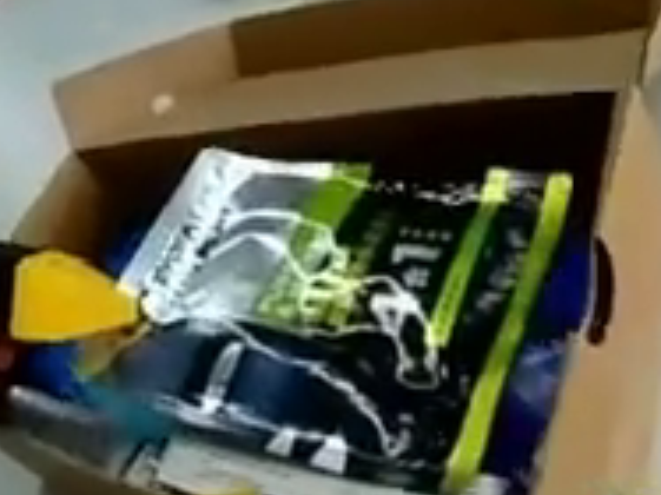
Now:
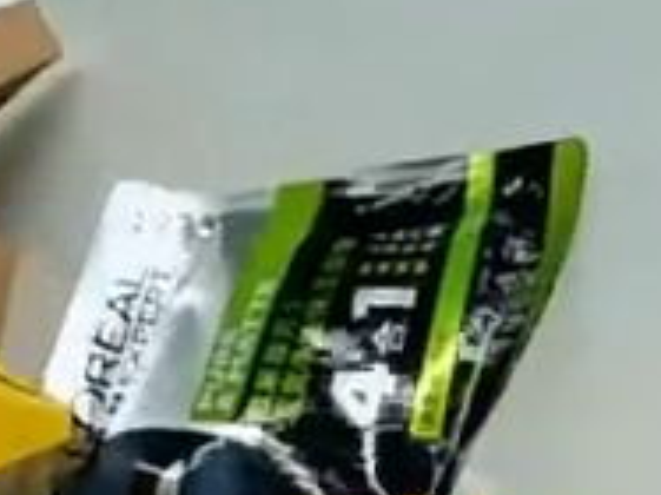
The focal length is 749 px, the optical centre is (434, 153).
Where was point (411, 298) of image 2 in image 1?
moved
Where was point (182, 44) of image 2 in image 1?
out of view
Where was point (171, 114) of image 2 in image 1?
out of view
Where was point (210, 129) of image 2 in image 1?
out of view
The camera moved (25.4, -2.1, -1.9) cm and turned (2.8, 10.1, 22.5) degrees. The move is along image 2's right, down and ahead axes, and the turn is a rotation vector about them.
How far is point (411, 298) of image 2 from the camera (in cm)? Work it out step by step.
Same point in image 1: it moved, so can't triangulate
Depth ≈ 16.2 cm
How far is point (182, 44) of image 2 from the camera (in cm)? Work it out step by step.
Same point in image 1: out of view, so can't triangulate
Depth ≈ 34.4 cm
